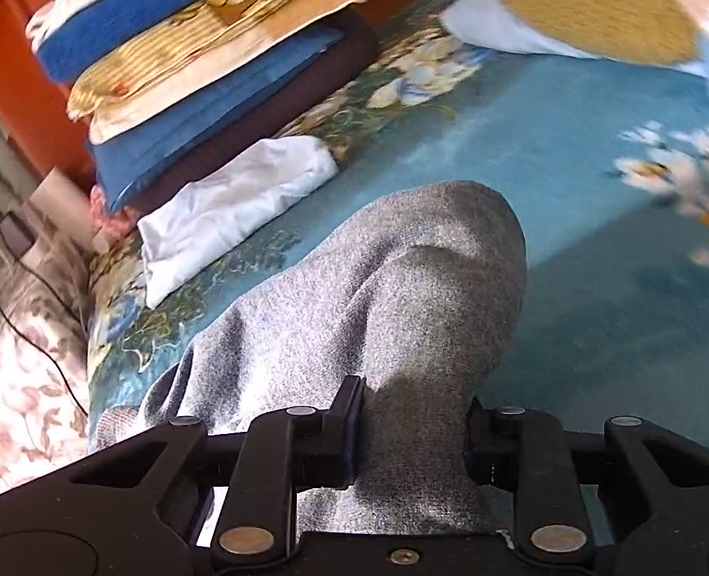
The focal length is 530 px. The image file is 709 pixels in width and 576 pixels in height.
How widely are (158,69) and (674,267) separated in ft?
2.09

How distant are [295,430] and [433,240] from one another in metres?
0.09

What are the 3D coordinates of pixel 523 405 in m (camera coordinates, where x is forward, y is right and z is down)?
(0.254, 0.083, 0.060)

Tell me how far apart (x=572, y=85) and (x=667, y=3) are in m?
0.14

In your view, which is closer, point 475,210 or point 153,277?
point 475,210

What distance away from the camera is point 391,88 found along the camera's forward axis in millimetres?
672

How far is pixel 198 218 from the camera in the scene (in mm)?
594

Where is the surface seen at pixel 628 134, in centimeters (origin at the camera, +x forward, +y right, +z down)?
(35.6, 20.8, -11.6)

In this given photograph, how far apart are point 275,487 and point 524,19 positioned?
53.2 cm

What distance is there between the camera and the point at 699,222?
0.27 metres

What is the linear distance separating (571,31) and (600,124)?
10.6 cm

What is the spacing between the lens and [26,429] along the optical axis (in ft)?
2.00

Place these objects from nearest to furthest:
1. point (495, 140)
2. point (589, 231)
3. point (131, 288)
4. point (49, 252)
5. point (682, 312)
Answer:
point (682, 312) < point (589, 231) < point (495, 140) < point (131, 288) < point (49, 252)

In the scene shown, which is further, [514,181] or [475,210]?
[514,181]

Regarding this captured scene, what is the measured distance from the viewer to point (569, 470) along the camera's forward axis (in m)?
0.07

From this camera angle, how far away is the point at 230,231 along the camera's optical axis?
21.71 inches

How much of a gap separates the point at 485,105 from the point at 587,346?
0.33 m

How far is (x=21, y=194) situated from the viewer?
0.97 m

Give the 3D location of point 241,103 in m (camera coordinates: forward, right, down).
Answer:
(0.693, -0.159, -0.251)

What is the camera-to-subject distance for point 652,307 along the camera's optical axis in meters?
0.25

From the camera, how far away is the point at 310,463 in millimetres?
89

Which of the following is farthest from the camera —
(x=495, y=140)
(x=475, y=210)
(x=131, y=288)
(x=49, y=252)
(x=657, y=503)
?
(x=49, y=252)

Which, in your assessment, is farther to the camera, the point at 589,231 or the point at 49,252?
the point at 49,252
